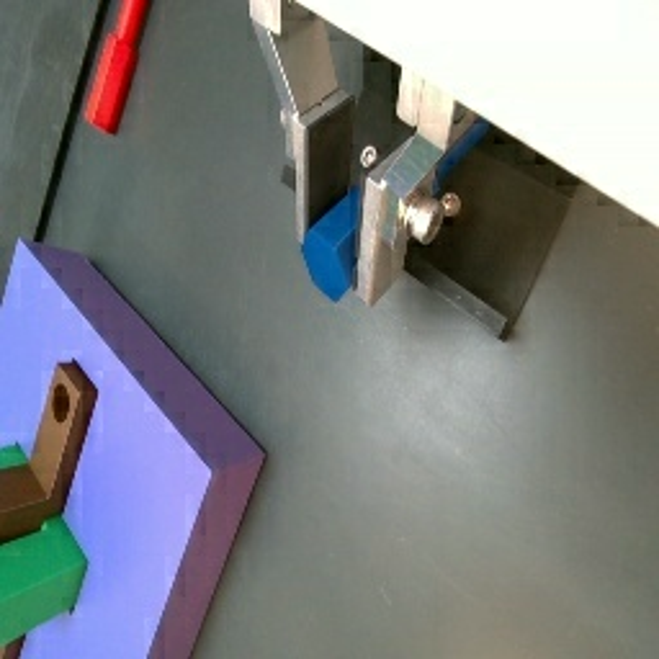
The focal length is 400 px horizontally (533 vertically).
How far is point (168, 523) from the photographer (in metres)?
0.227

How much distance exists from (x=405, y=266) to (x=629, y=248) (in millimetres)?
102

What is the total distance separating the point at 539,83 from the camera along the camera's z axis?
0.061 meters

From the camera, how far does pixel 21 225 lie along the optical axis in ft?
1.243

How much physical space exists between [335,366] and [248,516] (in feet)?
0.323

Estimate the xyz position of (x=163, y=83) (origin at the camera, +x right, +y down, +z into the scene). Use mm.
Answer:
(-127, -149, 320)

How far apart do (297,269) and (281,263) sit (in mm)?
12

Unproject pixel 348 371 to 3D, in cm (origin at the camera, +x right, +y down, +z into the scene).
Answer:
(1.6, 1.8, 23.8)

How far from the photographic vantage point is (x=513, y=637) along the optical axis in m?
0.194

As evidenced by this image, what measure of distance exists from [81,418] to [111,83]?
20.8 cm

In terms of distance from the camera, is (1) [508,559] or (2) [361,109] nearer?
(1) [508,559]

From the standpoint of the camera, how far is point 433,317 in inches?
8.55

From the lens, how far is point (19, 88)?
35.0 cm

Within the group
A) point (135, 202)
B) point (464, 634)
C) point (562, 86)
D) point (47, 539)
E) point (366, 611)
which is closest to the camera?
point (562, 86)

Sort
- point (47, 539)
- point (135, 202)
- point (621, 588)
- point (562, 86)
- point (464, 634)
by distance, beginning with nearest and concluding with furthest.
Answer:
1. point (562, 86)
2. point (621, 588)
3. point (464, 634)
4. point (47, 539)
5. point (135, 202)

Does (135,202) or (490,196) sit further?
(135,202)

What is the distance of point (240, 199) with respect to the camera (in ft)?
0.918

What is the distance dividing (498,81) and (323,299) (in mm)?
185

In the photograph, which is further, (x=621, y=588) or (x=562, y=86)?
(x=621, y=588)

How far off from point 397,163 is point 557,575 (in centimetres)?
16.5

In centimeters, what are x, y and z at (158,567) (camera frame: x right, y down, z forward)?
(-9.4, 10.1, 22.9)

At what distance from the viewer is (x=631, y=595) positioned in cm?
17.4

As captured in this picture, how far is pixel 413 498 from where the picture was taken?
0.717 ft
